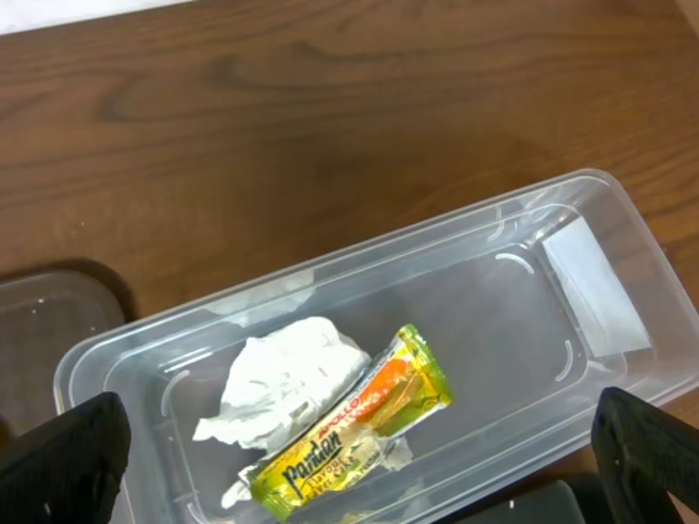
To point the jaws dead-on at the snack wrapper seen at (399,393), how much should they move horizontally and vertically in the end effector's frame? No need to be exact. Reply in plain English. The alignment correction needed for the snack wrapper seen at (399,393) in the tool frame is 3 cm to the right and 12 cm down.
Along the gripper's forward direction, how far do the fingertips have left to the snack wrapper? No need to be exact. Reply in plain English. The snack wrapper lies ahead of the gripper tips, along the gripper axis, by 15 cm.
